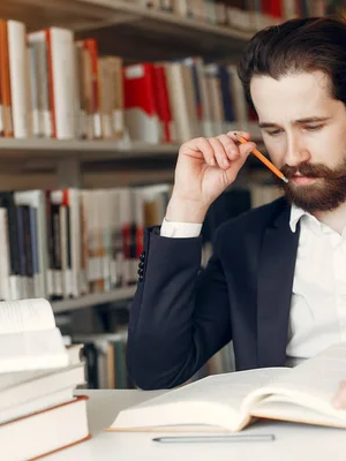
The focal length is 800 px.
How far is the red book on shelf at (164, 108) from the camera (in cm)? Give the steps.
Edge pixels: (157, 63), (168, 142)
Actual size ≈ 23.6 cm
Size in pixels = √((168 − 157)² + (142 − 63)²) = 80 px
Depth = focal length × actual size ÷ size in pixels = 800 × 23.6 ÷ 80 = 236.0 cm
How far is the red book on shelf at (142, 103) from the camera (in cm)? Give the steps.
Edge pixels: (137, 63), (146, 142)
Actual size ≈ 23.2 cm
Size in pixels = √((146 − 137)² + (142 − 63)²) = 80 px
Depth = focal length × actual size ÷ size in pixels = 800 × 23.2 ÷ 80 = 232.0 cm
